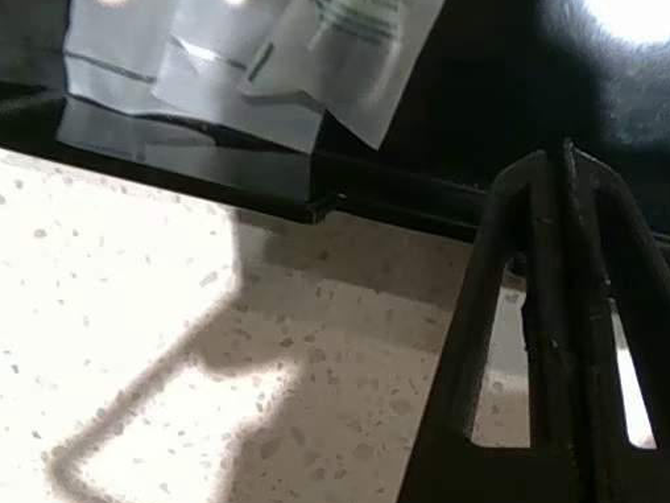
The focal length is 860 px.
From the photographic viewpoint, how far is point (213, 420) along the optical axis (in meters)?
0.253

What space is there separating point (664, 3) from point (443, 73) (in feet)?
0.184

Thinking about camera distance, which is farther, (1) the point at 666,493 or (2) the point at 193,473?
(2) the point at 193,473

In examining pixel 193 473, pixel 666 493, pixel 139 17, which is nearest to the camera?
pixel 666 493

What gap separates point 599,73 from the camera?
0.201 metres

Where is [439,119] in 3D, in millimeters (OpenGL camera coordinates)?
(27, 34, -214)

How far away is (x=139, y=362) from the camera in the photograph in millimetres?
253

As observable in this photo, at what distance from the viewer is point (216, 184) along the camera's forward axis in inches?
7.82

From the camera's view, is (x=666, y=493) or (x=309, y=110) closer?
(x=666, y=493)

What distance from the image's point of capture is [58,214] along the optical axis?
0.248m

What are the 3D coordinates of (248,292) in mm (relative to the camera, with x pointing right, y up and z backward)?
(-22, -11, -242)

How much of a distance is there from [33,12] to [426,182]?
101mm

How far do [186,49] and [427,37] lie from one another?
2.30 inches

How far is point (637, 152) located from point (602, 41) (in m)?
0.029

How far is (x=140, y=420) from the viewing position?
257 millimetres

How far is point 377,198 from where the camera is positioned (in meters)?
0.212

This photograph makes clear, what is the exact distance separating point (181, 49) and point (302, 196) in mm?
49

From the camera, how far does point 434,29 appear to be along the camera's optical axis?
8.17 inches

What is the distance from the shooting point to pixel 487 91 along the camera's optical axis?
20.9 centimetres

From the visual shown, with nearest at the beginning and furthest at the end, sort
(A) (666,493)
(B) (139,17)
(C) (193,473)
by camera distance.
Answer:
(A) (666,493) < (B) (139,17) < (C) (193,473)

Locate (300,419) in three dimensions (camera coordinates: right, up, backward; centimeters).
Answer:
(-0.9, -4.7, -24.7)
